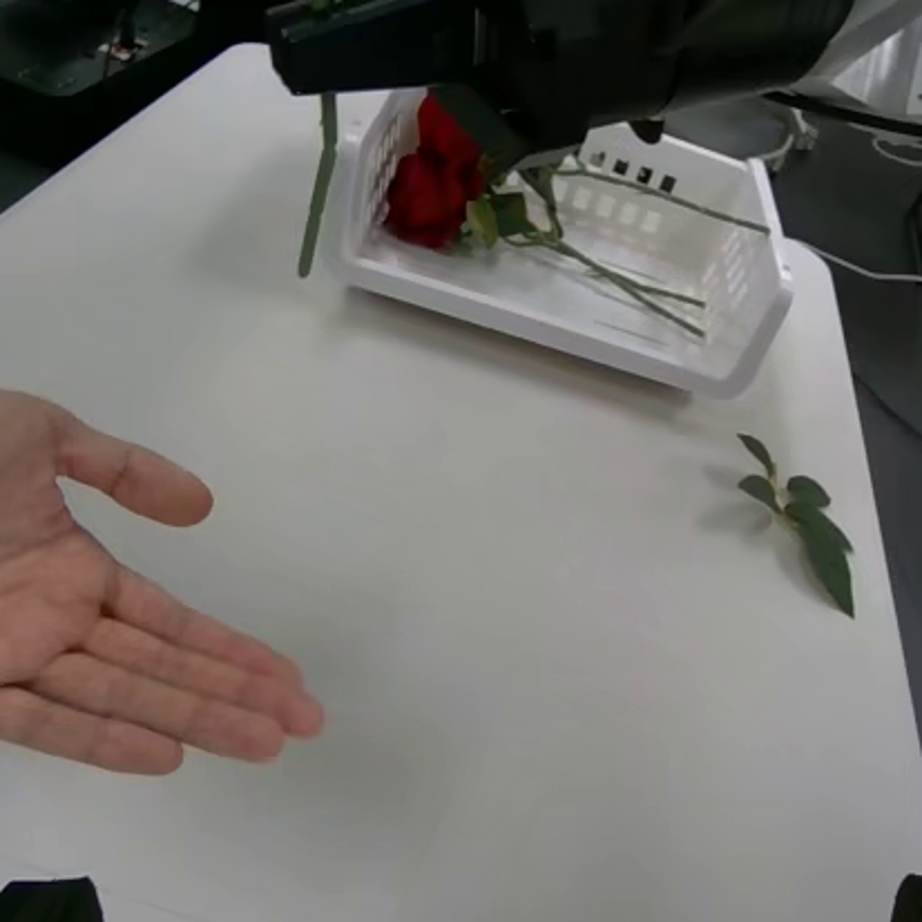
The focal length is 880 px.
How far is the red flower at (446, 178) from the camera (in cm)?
75.0
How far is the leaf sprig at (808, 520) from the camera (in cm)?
71.6
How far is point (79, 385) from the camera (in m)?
0.562
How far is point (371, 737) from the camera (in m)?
0.454
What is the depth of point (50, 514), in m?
0.277
